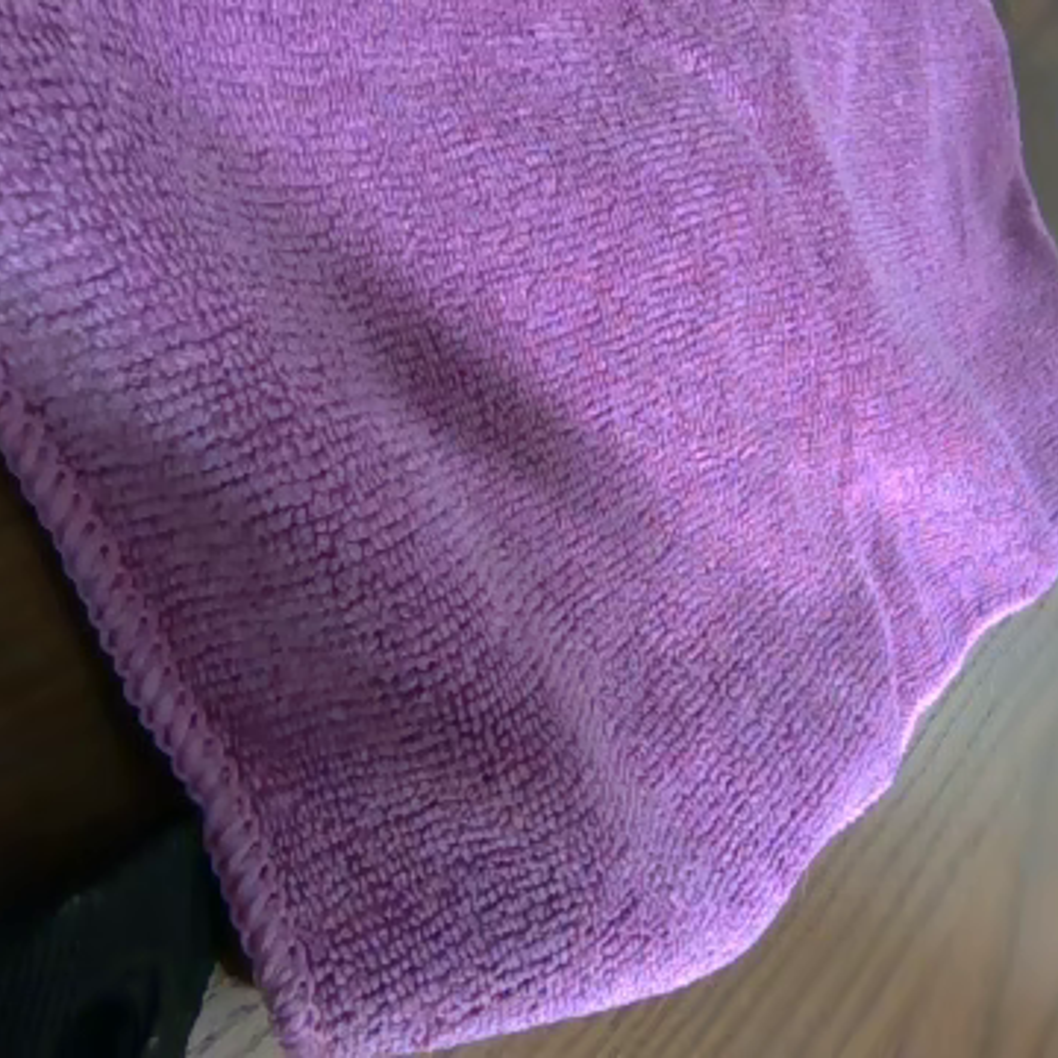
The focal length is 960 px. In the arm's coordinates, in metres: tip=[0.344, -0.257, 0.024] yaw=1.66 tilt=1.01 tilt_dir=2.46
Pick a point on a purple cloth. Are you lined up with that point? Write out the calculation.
Purple cloth: at (504, 324)
Spot straight below the gripper: (521, 851)
Offset right in the picture ~ 0.004 m
Offset up in the picture ~ 0.068 m
Picture right, in the arm's axes = (cos(yaw), sin(yaw)) = (cos(1.66), sin(1.66)) = (-0.089, 0.996)
Picture up, in the arm's axes = (-sin(yaw), cos(yaw)) = (-0.996, -0.089)
Move = offset right * picture right + offset up * picture up = 0.004 * (-0.089, 0.996) + 0.068 * (-0.996, -0.089) = (-0.068, -0.002) m
Target = tip + move = (0.344, -0.257) + (-0.068, -0.002) = (0.276, -0.259) m
Distance to move = sqrt((-0.068)**2 + (-0.002)**2) = 0.068 m
Lined up (within 0.02 m)? 0.068 >= 0.02, so no
